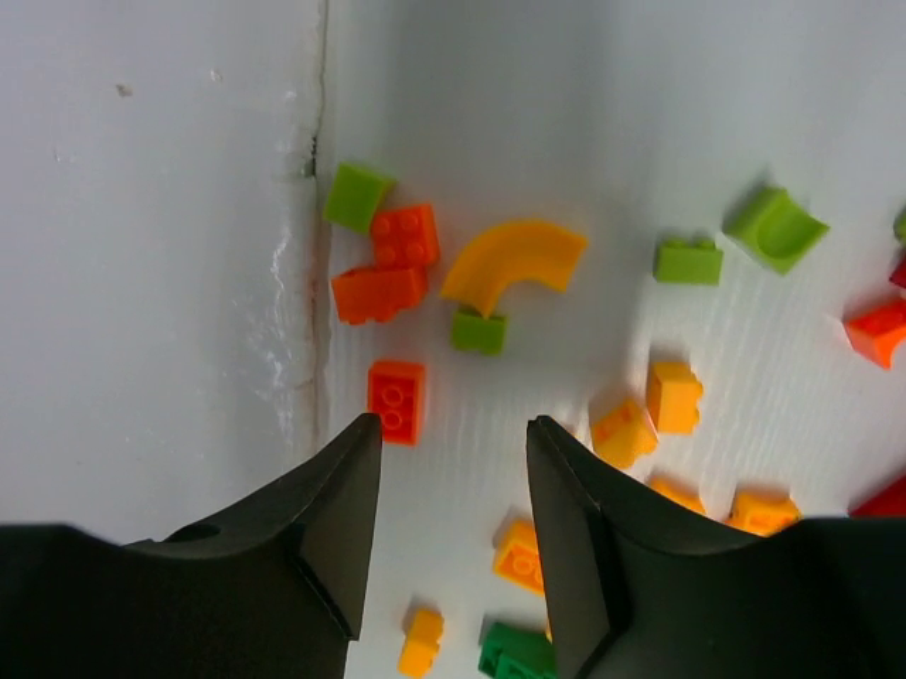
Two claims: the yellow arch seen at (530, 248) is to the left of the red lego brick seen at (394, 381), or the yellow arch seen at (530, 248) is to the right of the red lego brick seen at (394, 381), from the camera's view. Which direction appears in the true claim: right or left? right
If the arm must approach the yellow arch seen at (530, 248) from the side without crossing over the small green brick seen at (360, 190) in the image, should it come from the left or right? right
